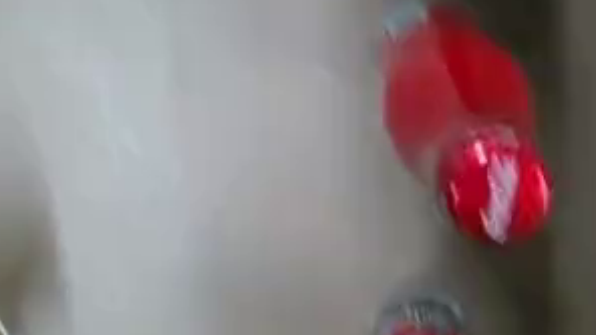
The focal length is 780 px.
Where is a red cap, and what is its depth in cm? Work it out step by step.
Pixel: (492, 178)
Edges: (472, 136), (518, 240)
Apparent span = √((518 - 472)² + (240 - 136)²) = 114 px
Actual span ≈ 2.9 cm
Depth = focal length · actual span / apparent span = 780 · 2.9 / 114 = 19.8 cm
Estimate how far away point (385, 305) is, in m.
0.417
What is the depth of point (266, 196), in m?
0.392
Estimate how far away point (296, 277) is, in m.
0.408
